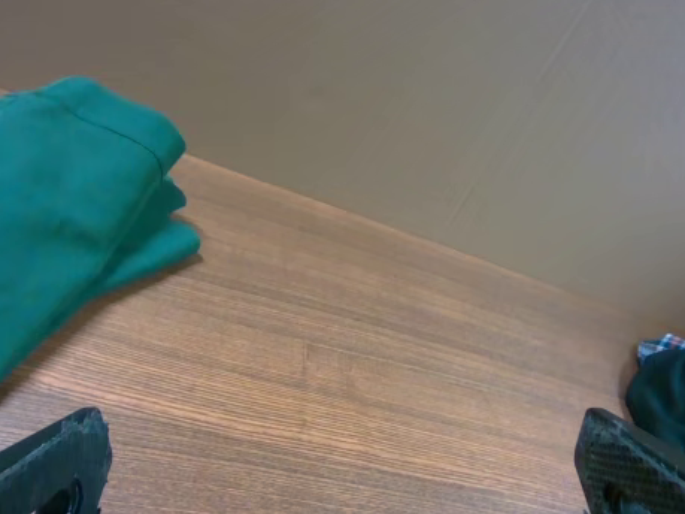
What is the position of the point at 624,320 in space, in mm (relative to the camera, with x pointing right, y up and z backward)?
(426, -96, -721)

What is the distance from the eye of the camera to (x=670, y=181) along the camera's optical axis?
64.0cm

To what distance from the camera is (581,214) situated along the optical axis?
660 millimetres

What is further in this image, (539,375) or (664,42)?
(664,42)

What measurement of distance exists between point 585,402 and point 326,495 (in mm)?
327

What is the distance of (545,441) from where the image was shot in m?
0.404

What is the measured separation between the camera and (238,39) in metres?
0.525

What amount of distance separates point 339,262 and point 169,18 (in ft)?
1.028

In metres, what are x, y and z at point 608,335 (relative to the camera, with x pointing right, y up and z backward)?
(0.361, -0.106, -0.649)

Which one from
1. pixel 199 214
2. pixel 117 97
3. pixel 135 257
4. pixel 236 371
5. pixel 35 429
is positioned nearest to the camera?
pixel 35 429

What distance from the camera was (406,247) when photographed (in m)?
0.617

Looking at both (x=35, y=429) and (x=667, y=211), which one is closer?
(x=35, y=429)

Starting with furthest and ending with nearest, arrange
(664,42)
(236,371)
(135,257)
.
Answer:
(664,42)
(135,257)
(236,371)

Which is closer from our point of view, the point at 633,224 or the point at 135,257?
the point at 135,257

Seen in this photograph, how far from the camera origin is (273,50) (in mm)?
532

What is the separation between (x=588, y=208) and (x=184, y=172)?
1.727ft

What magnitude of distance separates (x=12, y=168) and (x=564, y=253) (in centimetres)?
65.8

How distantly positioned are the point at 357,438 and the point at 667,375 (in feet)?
1.339

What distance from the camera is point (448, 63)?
0.548 meters

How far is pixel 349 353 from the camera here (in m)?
0.397

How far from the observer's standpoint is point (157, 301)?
0.357m

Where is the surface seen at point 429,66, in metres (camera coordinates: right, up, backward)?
(0.098, 0.216, -0.549)

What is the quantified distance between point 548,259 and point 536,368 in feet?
0.814
